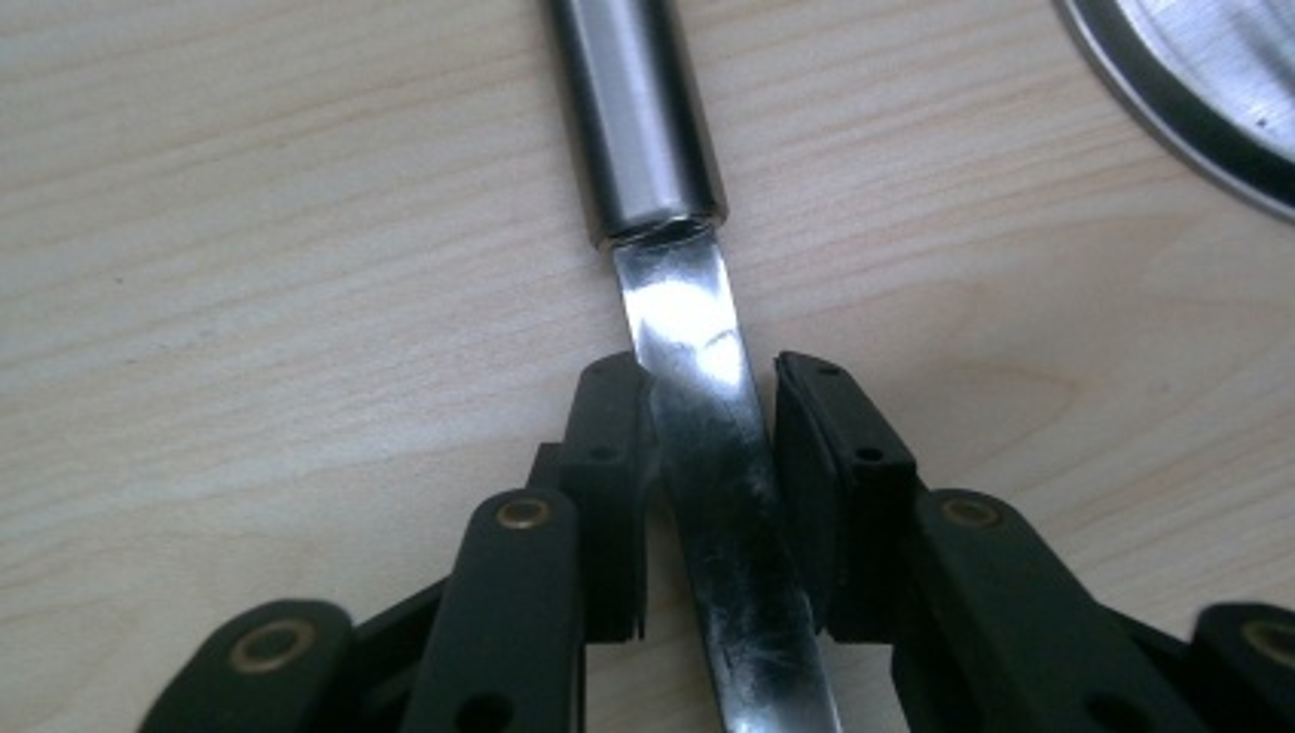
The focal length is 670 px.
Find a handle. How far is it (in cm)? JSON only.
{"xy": [636, 123], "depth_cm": 10.5}
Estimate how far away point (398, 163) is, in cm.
11.7
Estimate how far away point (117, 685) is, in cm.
11.0
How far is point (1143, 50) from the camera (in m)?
0.119
